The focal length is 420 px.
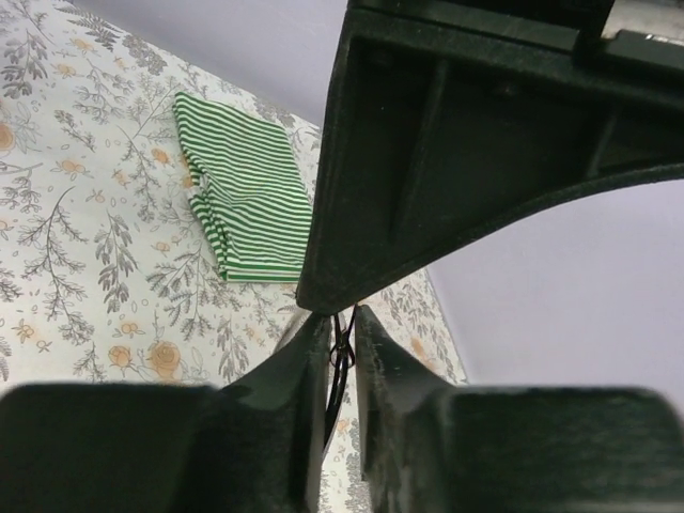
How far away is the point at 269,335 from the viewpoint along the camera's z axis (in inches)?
18.75

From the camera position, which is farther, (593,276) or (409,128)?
(593,276)

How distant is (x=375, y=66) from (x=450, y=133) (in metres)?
0.02

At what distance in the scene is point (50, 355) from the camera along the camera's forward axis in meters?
0.32

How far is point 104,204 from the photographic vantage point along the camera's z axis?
41.3cm

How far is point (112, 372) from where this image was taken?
0.34 m

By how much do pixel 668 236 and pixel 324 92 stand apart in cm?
62.8

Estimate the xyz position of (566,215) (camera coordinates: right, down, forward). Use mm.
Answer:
(361, -75, 679)

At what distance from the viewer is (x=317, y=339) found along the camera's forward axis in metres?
0.11

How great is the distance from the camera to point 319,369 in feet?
0.32

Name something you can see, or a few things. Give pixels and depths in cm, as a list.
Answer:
- folded green-striped cloth (246,203): 52.7 cm

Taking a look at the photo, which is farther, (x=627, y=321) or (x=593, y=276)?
(x=593, y=276)

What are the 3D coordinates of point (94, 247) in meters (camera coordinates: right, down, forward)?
(-0.233, -0.013, 0.386)

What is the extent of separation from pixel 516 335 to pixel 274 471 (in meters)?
0.72

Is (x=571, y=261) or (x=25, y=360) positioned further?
(x=571, y=261)

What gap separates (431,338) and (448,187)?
0.63m

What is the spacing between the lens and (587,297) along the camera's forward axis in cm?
63.9

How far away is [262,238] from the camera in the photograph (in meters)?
0.52
